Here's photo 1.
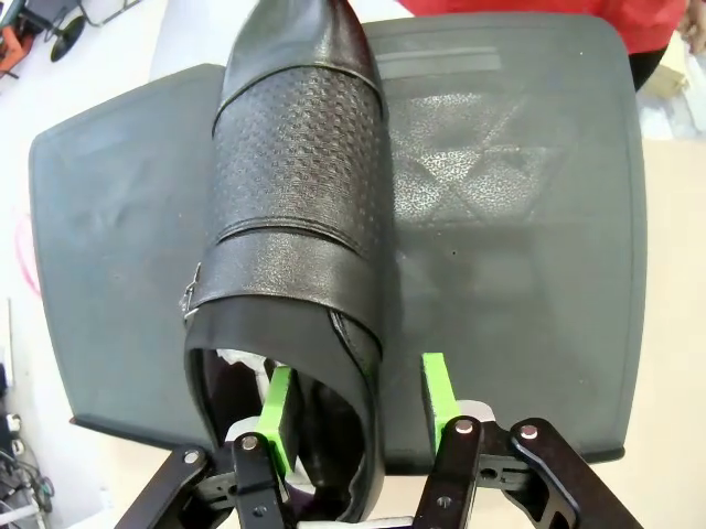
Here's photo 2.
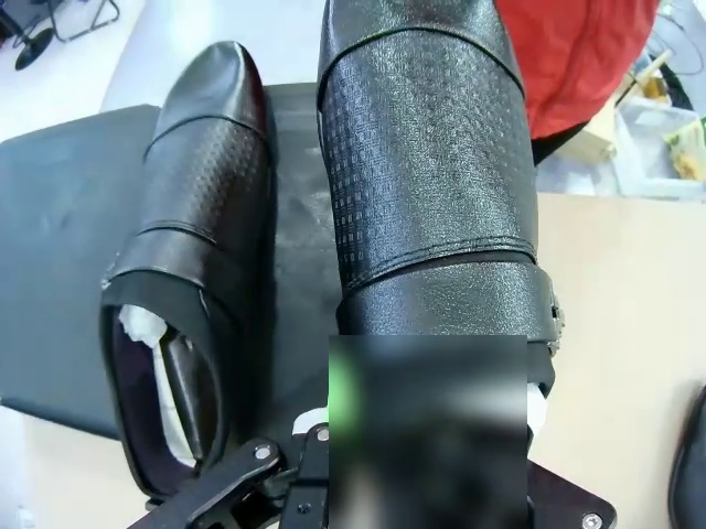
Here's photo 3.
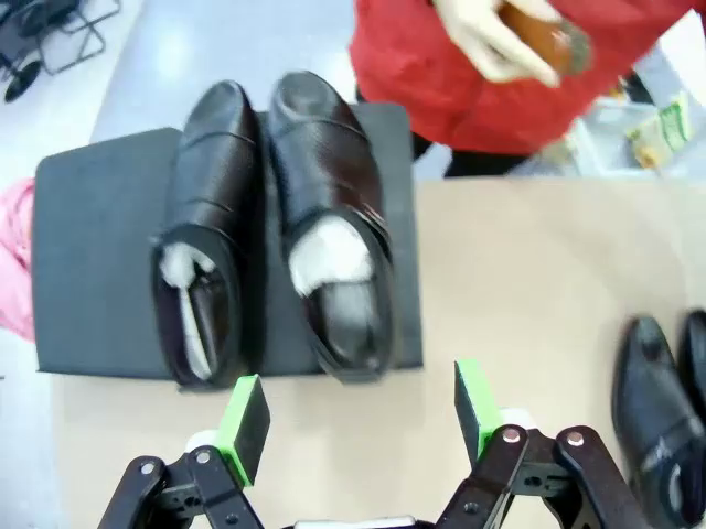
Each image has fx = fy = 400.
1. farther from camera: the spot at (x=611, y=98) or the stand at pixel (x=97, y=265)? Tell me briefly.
The spot at (x=611, y=98) is the more distant one.
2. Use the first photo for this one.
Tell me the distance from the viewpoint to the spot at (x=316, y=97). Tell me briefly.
I'd estimate 14.7cm.
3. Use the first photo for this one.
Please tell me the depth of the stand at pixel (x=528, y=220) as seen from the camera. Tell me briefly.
It's about 18.3cm away.
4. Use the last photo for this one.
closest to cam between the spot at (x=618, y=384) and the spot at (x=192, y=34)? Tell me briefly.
The spot at (x=618, y=384) sits closer.
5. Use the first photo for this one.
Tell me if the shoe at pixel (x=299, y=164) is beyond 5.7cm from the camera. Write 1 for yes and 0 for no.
1
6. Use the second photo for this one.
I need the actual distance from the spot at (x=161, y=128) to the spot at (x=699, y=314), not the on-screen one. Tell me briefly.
Approximately 50.6cm.
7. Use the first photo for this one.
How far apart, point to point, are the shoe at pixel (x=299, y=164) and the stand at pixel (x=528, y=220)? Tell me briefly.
Just about 11.4cm.
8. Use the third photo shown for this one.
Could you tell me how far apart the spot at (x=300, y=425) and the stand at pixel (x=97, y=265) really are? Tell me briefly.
~27.0cm
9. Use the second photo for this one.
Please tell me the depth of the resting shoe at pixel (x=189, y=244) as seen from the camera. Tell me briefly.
It's roughly 16.5cm from the lens.
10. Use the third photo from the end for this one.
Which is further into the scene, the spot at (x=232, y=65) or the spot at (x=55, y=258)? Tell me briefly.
The spot at (x=55, y=258), I'd say.
